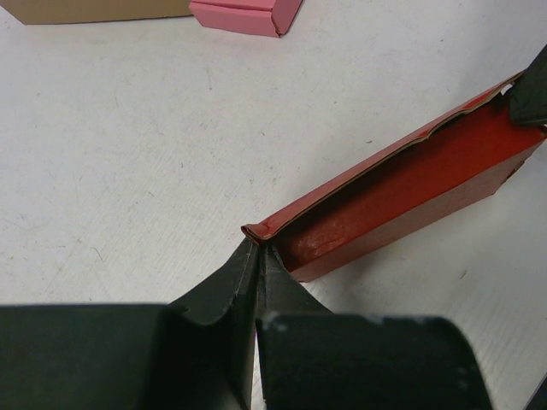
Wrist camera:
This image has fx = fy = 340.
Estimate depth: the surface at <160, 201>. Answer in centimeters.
27.4 cm
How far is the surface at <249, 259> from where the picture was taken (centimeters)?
11.5 cm
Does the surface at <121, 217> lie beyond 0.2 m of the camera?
Yes
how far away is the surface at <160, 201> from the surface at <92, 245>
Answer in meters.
0.074 m
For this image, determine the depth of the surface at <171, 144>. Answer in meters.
0.284 m
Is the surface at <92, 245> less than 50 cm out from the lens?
Yes
